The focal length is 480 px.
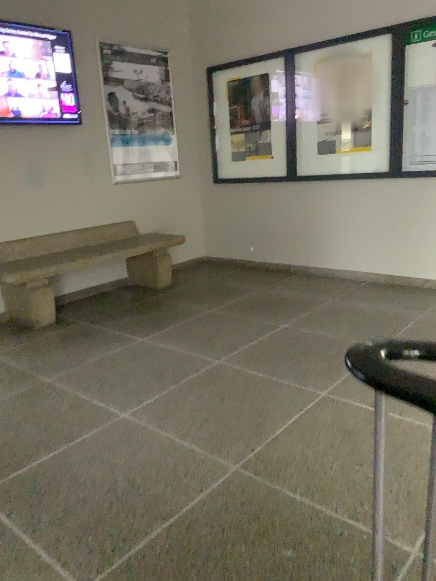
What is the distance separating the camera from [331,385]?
95.0 inches

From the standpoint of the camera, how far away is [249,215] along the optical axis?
16.2 ft

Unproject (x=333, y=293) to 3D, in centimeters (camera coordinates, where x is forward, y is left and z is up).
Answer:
(402, -97, -7)

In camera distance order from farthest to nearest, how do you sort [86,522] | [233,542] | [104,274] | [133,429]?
[104,274] → [133,429] → [86,522] → [233,542]

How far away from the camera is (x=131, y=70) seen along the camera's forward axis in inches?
177

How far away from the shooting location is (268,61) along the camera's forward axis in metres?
4.39

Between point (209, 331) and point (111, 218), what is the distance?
1807mm

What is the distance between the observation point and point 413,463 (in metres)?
1.84

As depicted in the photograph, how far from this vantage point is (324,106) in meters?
4.14

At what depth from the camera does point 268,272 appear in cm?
477

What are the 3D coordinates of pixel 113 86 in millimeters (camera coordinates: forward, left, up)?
(4371, 936, 1792)

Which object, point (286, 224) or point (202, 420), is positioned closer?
point (202, 420)

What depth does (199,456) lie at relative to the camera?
1940mm

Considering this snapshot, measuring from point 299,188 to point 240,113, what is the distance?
0.98 meters

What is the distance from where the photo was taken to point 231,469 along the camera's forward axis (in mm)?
1842

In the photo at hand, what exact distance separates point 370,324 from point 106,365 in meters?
1.72

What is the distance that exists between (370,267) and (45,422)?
2.99 metres

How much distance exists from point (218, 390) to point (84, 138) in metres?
2.76

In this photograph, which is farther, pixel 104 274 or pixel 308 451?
pixel 104 274

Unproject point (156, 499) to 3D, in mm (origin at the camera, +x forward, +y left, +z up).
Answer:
(1706, 213, -761)

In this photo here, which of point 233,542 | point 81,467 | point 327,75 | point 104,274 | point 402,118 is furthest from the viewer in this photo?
point 104,274

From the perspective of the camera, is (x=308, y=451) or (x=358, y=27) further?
(x=358, y=27)

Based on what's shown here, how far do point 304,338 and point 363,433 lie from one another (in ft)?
3.68
